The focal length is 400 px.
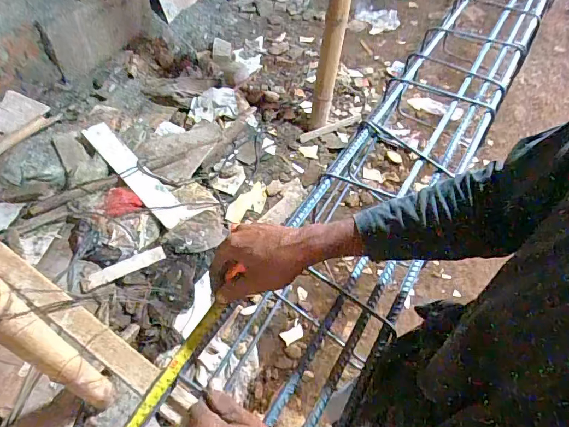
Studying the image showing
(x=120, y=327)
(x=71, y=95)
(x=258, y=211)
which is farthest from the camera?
(x=71, y=95)

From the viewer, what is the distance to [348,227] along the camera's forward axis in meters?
0.454

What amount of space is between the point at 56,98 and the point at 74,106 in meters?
0.085

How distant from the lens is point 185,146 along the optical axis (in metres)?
1.663

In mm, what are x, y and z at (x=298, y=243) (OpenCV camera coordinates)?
(15, 32, 452)

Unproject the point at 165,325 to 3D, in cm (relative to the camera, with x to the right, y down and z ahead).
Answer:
(-37.9, 35.1, 128.6)

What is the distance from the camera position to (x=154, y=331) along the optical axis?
1.277 m

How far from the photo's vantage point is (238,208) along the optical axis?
158.3cm

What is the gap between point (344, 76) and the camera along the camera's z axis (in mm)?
1934

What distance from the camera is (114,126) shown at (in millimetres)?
1669

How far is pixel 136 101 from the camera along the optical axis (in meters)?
1.834

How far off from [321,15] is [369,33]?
38.8 cm

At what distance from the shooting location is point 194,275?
1334 millimetres

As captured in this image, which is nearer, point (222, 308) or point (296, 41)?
point (222, 308)

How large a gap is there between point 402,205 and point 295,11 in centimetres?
224.1

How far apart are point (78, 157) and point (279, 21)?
1.409m

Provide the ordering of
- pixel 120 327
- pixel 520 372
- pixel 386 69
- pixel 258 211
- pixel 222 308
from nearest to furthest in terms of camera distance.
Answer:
pixel 520 372
pixel 222 308
pixel 120 327
pixel 258 211
pixel 386 69

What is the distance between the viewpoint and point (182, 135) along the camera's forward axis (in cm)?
171.0

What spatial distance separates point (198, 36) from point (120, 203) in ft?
3.918

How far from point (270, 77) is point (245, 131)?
16.48 inches

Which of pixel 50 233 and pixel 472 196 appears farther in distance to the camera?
pixel 50 233

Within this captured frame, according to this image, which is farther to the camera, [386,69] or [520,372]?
[386,69]

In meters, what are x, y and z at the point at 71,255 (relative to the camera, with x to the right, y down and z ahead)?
(-0.696, 0.136, 1.297)
